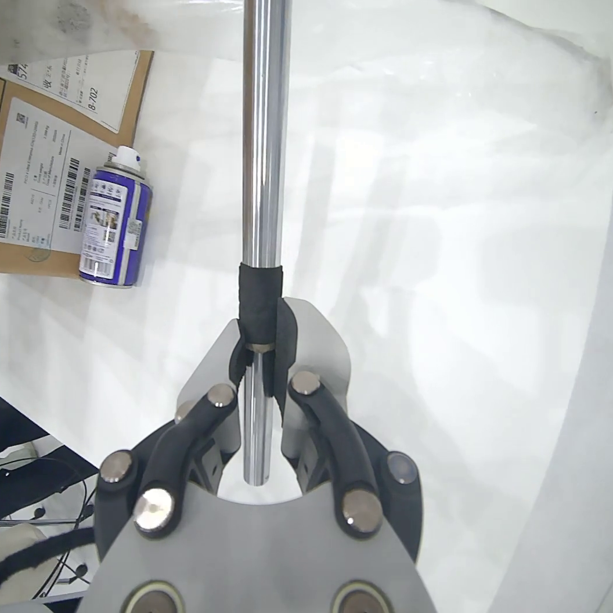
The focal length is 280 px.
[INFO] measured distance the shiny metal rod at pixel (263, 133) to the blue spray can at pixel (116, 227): 20cm.
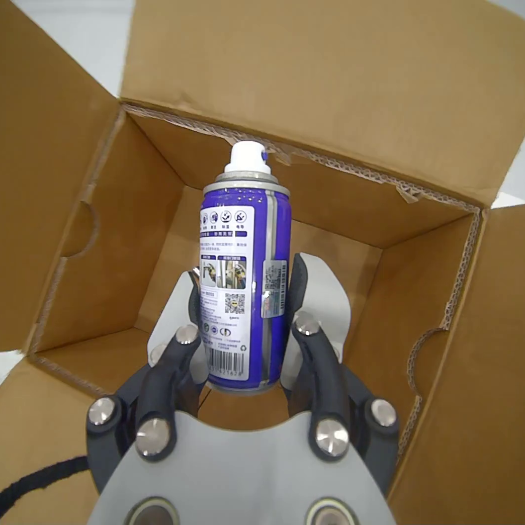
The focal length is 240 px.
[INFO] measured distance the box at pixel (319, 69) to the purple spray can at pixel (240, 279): 16cm.
